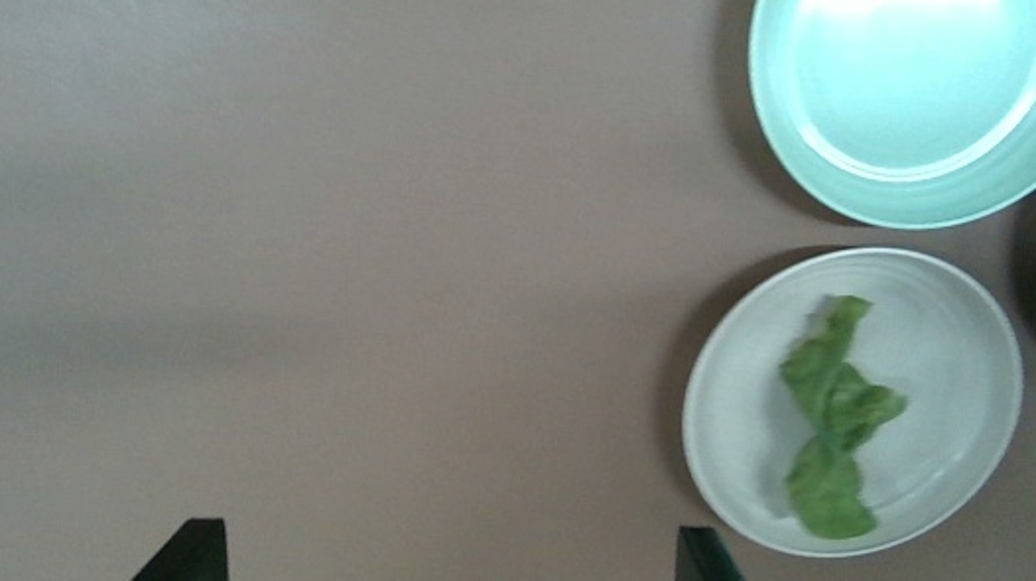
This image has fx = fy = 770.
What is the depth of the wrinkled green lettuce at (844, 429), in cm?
45.0
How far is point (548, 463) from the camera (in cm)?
47.7
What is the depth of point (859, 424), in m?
0.43
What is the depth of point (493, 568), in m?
0.50
